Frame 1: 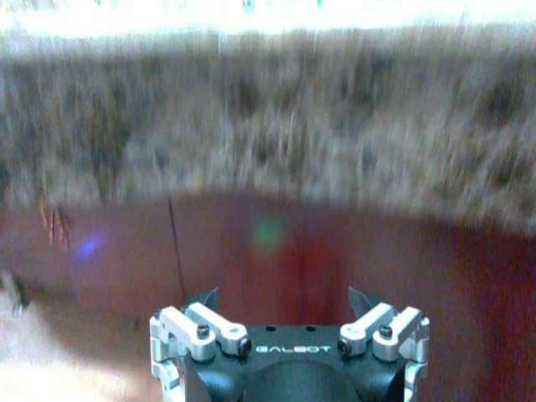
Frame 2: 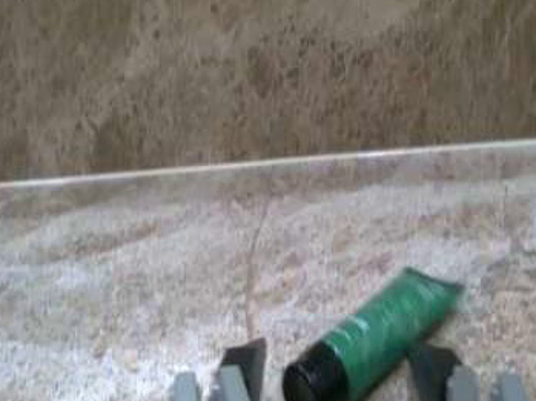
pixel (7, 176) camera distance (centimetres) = 43.4
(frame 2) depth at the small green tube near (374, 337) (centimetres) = 21.5
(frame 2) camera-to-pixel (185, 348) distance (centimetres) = 25.7
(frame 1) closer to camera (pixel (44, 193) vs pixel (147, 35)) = pixel (147, 35)
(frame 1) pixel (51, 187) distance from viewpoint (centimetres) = 45.4
